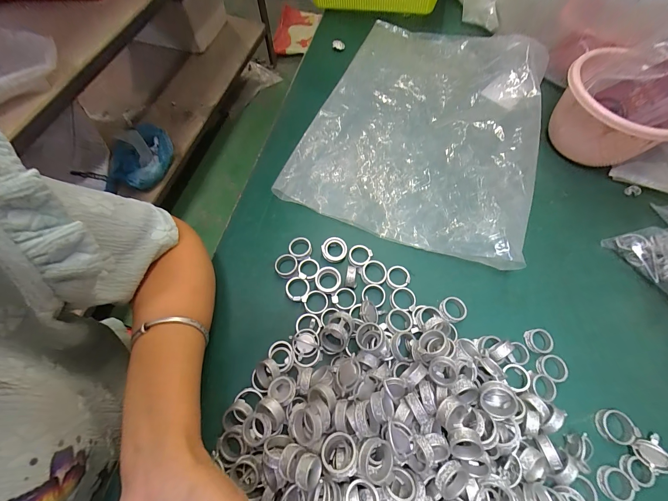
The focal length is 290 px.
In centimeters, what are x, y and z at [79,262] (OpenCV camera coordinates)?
(-16.3, 0.8, 18.5)

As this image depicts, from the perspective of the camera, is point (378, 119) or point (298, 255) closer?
point (298, 255)

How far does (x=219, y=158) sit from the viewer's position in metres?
1.342

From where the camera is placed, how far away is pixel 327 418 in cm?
22.8

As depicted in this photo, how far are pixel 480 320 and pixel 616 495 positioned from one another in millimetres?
169

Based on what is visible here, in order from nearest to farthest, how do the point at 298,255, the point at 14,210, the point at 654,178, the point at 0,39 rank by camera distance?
the point at 14,210, the point at 298,255, the point at 654,178, the point at 0,39

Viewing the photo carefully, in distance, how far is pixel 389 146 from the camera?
0.400 metres

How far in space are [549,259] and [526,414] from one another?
0.179 meters

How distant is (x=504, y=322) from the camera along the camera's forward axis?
0.308 meters

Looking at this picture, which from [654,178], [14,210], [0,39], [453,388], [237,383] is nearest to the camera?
[14,210]

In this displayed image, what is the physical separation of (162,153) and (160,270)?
98.6cm

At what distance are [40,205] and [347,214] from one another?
261 mm

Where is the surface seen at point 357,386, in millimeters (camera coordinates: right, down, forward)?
(19, 110, 235)

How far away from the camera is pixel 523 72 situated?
0.391 m

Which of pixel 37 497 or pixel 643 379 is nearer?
pixel 37 497

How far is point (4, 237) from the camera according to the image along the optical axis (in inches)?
6.14

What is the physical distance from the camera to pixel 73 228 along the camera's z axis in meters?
0.177

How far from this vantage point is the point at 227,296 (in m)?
0.316

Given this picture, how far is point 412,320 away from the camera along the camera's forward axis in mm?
293

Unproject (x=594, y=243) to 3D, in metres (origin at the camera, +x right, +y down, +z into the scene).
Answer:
(0.320, -0.009, 0.355)

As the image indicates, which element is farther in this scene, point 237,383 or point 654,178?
point 654,178

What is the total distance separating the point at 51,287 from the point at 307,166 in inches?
10.83

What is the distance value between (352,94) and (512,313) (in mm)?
362
